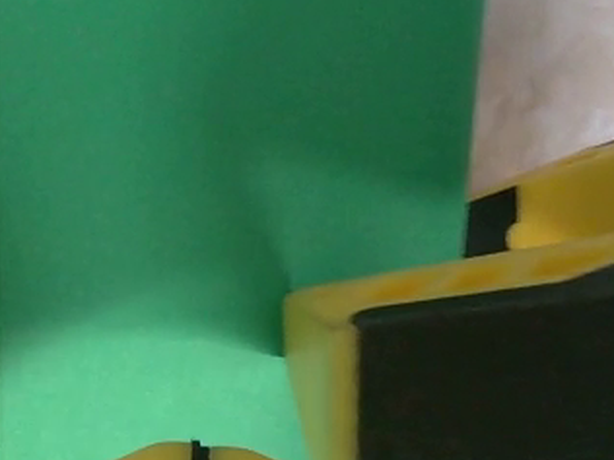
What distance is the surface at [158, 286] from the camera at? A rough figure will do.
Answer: 5 in
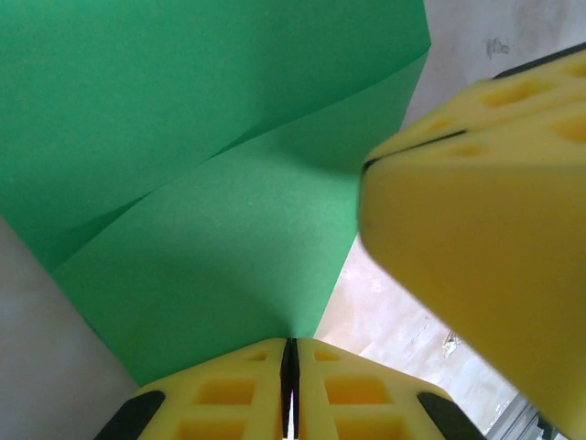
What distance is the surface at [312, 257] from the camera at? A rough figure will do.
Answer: 4 in
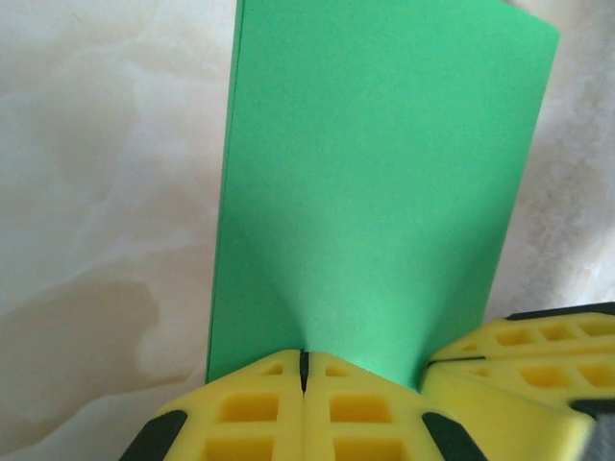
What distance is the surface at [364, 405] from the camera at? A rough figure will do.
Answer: 3 in
